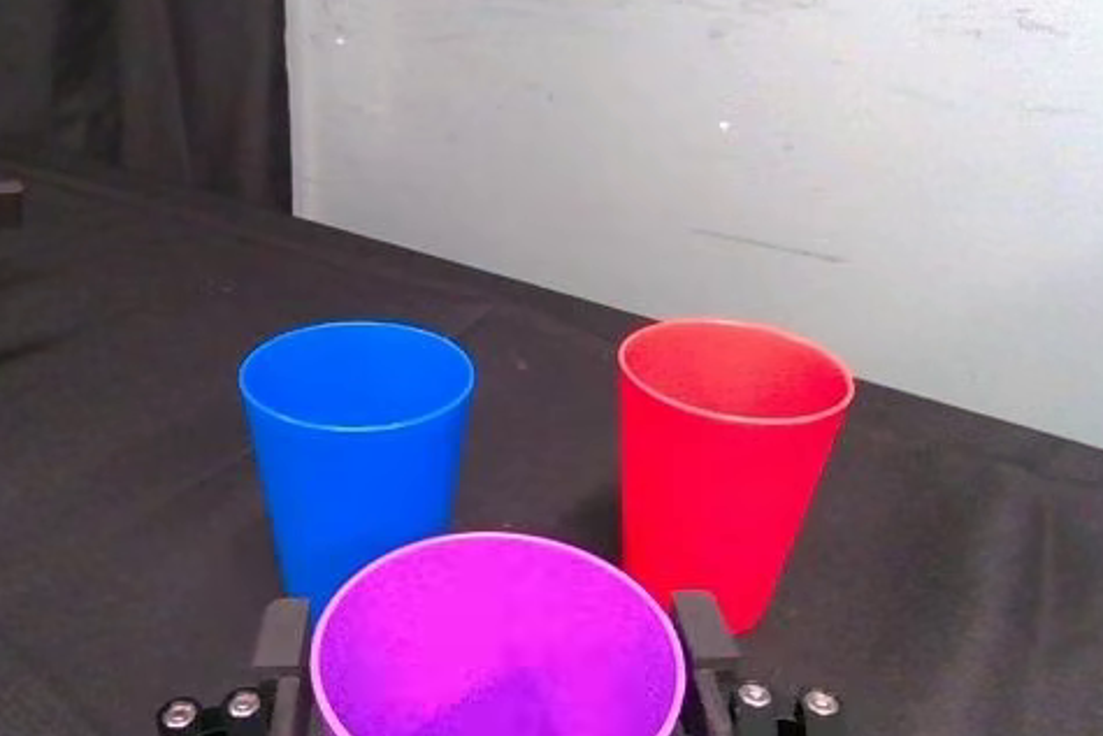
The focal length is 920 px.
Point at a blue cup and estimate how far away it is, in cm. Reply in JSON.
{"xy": [358, 402], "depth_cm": 28.5}
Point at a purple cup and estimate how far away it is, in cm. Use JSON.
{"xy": [493, 669], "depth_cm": 18.8}
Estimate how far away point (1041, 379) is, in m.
0.64
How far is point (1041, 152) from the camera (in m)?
0.60
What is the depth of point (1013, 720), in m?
0.25
